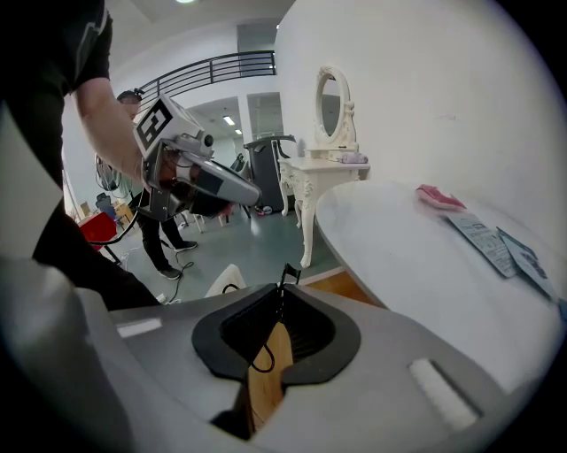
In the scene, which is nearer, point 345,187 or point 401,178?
point 345,187

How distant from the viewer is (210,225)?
1822mm

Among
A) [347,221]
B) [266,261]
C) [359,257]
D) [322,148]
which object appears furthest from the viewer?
[266,261]

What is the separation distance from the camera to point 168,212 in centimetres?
14.8

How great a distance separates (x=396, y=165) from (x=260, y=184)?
1547 mm

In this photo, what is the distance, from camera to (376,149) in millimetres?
618

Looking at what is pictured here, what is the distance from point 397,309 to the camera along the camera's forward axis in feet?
0.209

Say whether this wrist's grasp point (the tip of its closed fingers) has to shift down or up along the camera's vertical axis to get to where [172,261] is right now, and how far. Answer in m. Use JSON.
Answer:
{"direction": "down", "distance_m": 0.379}

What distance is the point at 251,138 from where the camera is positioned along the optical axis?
2.741 metres

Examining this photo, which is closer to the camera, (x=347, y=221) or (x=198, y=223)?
(x=347, y=221)

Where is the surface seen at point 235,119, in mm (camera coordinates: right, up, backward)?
(-1642, 3460, -3693)

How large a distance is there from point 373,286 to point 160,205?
25.2 centimetres

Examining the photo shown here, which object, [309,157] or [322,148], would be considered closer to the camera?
[322,148]

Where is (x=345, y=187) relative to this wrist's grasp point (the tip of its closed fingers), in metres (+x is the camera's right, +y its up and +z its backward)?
(0.156, 0.139, -0.197)

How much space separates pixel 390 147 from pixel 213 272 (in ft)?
5.008

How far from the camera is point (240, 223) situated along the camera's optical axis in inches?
70.26

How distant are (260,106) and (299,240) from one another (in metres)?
4.013

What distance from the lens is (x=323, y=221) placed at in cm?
17.2

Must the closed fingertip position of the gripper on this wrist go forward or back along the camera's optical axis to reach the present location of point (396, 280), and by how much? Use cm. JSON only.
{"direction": "back", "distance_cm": 2.3}

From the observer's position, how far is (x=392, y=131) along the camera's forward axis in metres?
0.475

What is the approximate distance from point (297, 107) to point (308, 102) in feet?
1.607

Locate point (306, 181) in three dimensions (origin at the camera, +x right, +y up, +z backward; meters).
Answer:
(0.127, 0.226, -0.715)

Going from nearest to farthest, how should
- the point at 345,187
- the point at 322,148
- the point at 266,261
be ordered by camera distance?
the point at 345,187 → the point at 322,148 → the point at 266,261

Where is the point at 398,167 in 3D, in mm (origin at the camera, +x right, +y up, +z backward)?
(570, 274, -518)

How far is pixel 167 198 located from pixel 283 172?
4.173 ft

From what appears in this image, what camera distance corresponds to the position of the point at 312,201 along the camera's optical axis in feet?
2.554

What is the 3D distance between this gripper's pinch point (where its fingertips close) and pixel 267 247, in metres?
1.224
